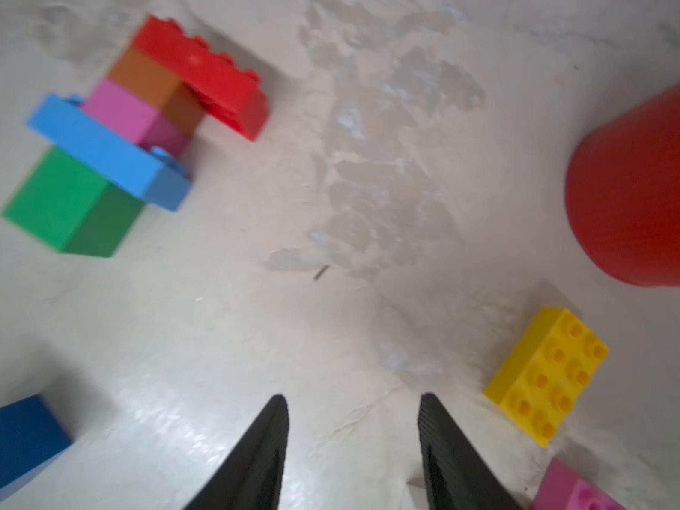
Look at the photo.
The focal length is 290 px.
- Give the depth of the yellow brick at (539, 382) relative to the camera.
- About 15.5 cm.
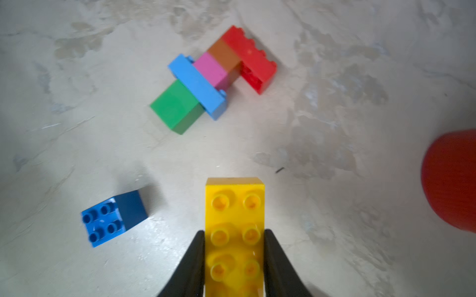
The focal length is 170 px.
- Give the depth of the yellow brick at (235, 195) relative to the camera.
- About 9.2 cm.
